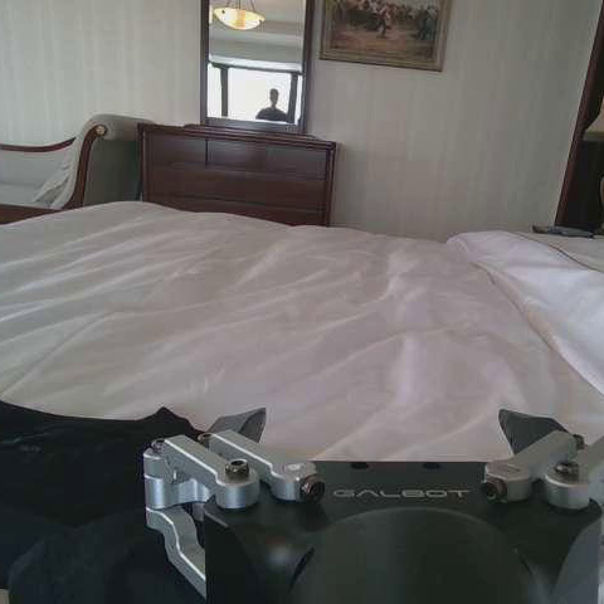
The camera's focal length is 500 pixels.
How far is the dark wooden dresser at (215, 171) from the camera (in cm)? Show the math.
Physical span: about 113.5 cm
Opposite edges: (142, 165), (333, 183)
Span in pixels = sqrt((333 - 142)^2 + (183 - 165)^2) = 192 px
Distance = focal length * physical span / span in pixels = 500 * 113.5 / 192 = 295.6 cm
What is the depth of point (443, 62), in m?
3.164
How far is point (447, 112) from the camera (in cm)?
326.1
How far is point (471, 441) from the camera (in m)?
0.465
